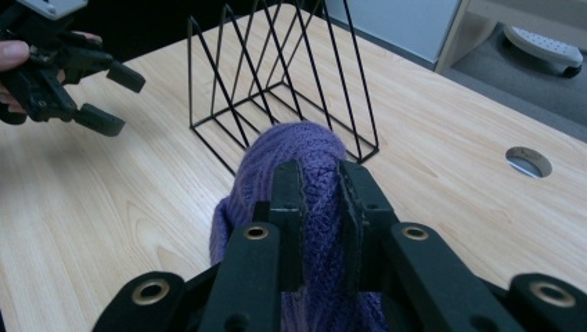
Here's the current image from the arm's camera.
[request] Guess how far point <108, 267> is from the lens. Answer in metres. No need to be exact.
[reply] 0.28 metres
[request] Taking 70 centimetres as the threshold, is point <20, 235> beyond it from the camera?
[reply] no
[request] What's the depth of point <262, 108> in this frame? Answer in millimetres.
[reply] 423 millimetres
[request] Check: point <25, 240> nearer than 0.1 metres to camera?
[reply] no
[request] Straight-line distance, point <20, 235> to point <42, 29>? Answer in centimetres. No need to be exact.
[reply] 20 centimetres
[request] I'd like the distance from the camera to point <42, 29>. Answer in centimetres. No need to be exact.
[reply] 27 centimetres
